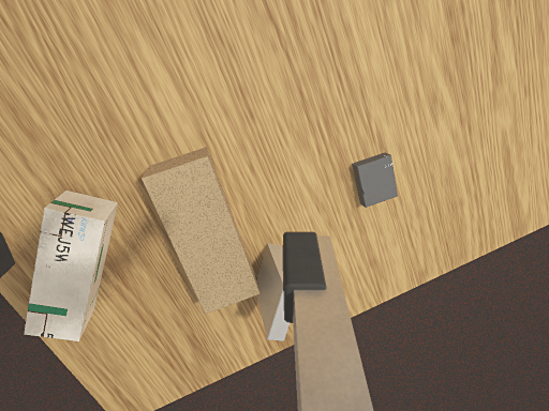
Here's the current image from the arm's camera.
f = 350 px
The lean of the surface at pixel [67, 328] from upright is 90°.
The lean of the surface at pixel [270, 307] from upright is 1°.
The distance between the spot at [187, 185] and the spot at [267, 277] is 13.9 centimeters.
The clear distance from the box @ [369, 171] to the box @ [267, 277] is 10.9 centimeters.
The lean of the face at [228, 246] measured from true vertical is 90°.
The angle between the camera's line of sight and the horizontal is 68°.
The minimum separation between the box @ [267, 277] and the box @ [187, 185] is 0.7 centimeters.
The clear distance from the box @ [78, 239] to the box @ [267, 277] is 17.1 centimeters.
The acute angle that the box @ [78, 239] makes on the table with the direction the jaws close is 71°.
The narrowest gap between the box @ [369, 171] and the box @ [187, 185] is 14.9 centimeters.
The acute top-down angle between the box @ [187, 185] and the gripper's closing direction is 73°.
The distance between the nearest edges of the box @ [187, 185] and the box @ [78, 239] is 4.6 centimeters.
